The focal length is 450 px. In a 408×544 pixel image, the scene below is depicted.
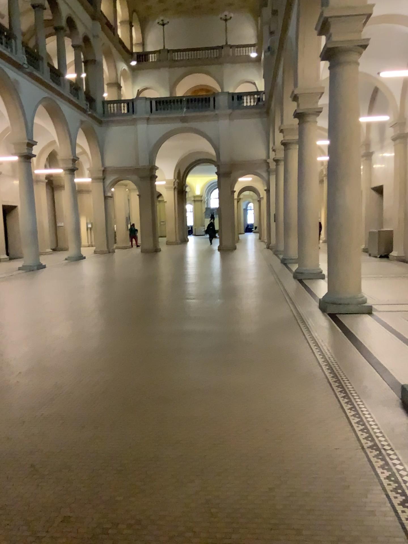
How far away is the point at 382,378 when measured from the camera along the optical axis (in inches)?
163

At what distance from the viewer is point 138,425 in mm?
3449

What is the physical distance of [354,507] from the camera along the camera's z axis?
2404 mm

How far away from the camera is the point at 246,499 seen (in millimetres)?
2498

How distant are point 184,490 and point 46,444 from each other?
1.17 metres

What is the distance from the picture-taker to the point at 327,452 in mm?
2959

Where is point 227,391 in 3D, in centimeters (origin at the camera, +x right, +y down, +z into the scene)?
(22, 113, 408)

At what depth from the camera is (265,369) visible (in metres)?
4.56

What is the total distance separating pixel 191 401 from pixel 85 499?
4.76ft

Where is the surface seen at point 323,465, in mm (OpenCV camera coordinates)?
(748, 1243, 2809)

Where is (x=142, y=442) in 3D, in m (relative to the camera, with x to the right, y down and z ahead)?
(-0.43, 1.25, 3.19)

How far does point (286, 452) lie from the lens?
2980 mm

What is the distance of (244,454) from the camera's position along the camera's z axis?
298 cm

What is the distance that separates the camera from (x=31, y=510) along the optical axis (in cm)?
245
